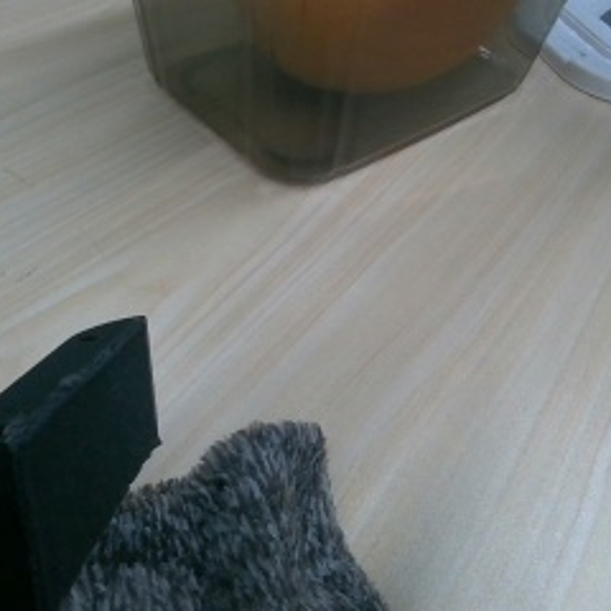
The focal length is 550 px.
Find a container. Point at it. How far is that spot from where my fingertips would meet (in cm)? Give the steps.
Where the fingertips would meet: at (388, 342), depth ≈ 11.4 cm
Container: at (319, 82), depth ≈ 21.3 cm
Forward = object depth - fingertip depth = 21.3 - 11.4 = 9.9 cm
Right of the fingertips ≈ -1.8 cm
Down from the fingertips ≈ -9.3 cm
Total distance = √(forward² + right² + down²) = √(9.9² + (-1.8)² + (-9.3)²) = 13.7 cm
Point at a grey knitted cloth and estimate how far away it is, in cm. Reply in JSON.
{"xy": [222, 540], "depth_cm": 12.2}
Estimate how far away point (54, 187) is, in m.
0.23
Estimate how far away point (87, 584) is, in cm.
10.0
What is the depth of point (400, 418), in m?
0.18
